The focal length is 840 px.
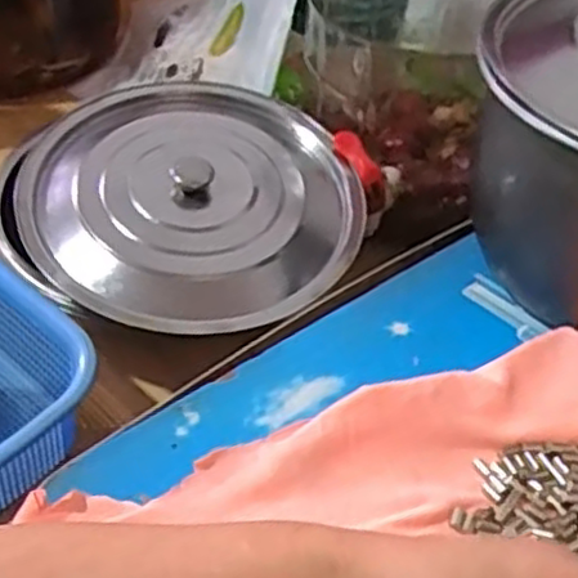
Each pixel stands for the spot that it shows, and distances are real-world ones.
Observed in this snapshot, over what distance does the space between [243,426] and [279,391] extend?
0.031 metres

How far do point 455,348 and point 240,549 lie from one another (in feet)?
0.749

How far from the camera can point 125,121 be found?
60.4 cm

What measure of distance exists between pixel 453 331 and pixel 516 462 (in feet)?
0.349

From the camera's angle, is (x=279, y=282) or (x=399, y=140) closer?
(x=279, y=282)

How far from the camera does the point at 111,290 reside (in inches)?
20.43

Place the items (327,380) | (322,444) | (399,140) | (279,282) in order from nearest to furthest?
(322,444)
(327,380)
(279,282)
(399,140)

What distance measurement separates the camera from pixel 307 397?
45.9 centimetres

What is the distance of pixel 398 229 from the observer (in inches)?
26.01

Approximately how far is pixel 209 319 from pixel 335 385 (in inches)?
3.73

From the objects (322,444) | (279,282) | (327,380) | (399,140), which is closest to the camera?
(322,444)

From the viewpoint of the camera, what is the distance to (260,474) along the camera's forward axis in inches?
15.99

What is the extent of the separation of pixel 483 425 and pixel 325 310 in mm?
124

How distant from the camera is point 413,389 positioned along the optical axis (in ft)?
1.433

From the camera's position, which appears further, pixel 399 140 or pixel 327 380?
pixel 399 140

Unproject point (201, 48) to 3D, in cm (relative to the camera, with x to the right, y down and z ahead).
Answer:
(-7.7, -20.1, 75.8)

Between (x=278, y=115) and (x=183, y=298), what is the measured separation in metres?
0.173

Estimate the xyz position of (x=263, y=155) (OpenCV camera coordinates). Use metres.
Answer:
(-0.020, -0.092, 0.621)

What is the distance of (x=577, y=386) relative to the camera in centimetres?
44.9

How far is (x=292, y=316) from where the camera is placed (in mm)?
514

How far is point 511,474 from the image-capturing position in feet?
1.375

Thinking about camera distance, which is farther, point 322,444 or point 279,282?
point 279,282

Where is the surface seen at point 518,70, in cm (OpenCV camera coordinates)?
(12.8, -12.0, 52.4)
